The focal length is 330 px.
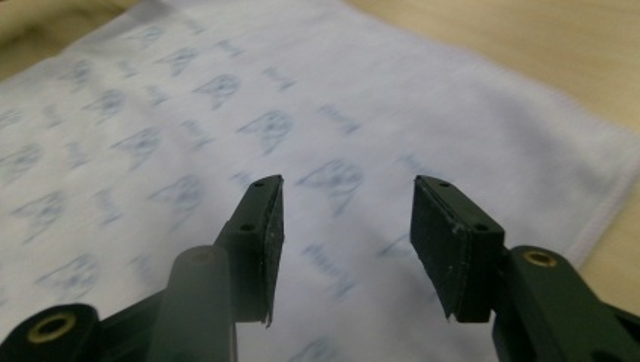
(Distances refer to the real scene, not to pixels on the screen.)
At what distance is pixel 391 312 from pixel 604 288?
7.7 cm

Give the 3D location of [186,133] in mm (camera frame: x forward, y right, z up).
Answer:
(195, -79, 28)

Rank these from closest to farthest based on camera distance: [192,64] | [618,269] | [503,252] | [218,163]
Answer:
1. [503,252]
2. [618,269]
3. [218,163]
4. [192,64]

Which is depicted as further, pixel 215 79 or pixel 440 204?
pixel 215 79

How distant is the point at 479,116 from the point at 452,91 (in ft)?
0.07

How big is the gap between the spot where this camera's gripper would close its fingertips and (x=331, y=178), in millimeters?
49

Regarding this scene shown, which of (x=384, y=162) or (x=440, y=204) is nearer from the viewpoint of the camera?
(x=440, y=204)

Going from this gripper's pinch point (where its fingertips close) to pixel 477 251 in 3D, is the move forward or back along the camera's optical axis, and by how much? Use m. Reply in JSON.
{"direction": "back", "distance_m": 0.042}

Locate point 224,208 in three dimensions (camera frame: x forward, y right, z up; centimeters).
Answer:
(16.1, -4.7, -1.4)

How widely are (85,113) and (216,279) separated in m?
0.22

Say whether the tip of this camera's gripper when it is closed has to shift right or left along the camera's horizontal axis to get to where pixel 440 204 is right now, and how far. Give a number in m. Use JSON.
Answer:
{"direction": "right", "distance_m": 0.022}

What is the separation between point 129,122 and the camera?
0.21 meters

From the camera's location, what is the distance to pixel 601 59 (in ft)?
0.57

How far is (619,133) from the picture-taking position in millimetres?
150

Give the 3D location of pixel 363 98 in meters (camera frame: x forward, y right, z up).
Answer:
(0.186, 0.025, 0.046)

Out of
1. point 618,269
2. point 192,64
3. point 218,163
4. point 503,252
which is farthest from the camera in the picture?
point 192,64

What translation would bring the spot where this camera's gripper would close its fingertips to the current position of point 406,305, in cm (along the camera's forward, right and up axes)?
(1.0, 2.4, -4.0)

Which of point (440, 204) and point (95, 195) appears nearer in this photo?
point (440, 204)

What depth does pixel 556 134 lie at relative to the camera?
0.15m

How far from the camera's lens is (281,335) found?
0.12 m

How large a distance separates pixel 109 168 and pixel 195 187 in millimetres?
60

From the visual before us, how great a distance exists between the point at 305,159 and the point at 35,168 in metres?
0.17

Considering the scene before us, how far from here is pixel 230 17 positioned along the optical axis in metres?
0.26

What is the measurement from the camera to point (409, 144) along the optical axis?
0.16m

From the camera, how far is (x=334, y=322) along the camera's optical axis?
12.4 cm

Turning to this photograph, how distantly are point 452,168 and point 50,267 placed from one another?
19.9 cm

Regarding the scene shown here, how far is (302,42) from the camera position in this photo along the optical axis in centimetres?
22.4
